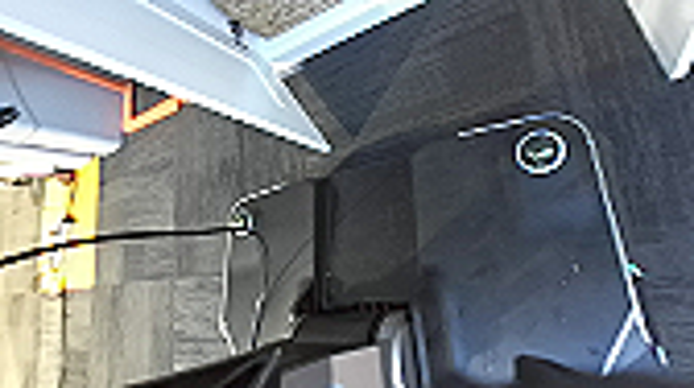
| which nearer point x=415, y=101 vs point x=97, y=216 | Point x=415, y=101. |
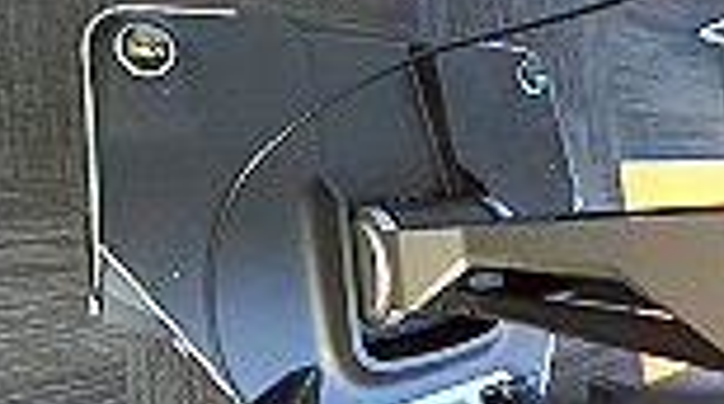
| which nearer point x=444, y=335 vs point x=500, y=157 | Point x=444, y=335. |
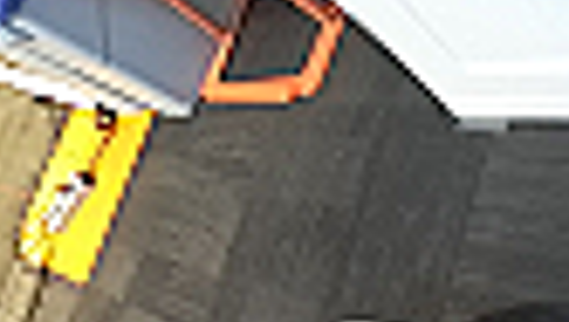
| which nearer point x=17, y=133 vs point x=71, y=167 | Point x=71, y=167. |
